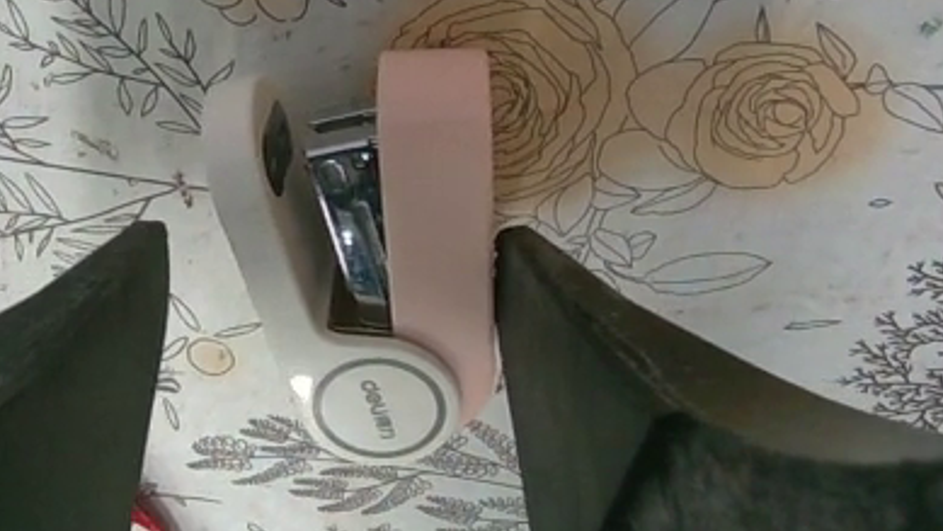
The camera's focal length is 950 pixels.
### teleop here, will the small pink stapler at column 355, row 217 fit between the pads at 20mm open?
no

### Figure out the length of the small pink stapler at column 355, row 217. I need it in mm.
56mm

